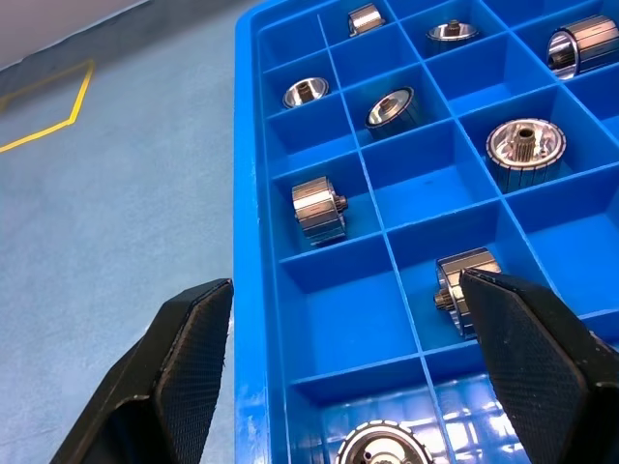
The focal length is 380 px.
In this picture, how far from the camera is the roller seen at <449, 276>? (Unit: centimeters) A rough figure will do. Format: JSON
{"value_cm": 15}
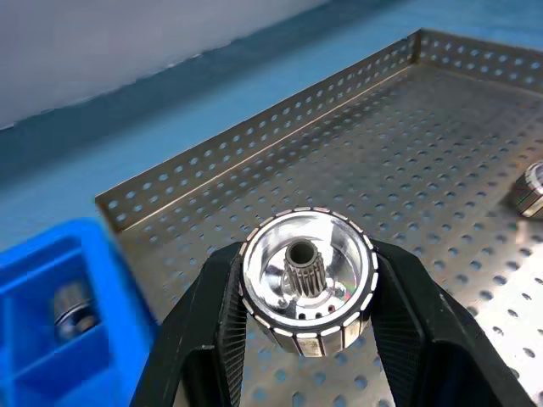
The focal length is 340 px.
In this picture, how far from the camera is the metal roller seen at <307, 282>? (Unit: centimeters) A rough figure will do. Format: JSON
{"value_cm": 9}
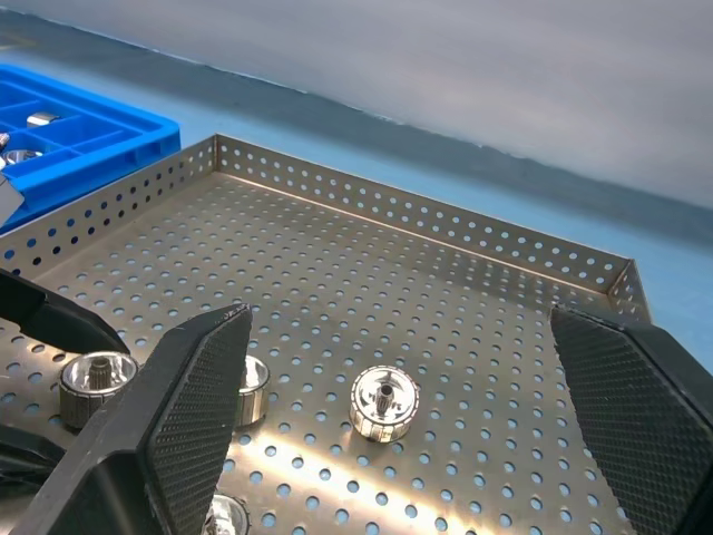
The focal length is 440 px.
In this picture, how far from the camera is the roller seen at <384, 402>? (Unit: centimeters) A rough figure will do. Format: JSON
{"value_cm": 23}
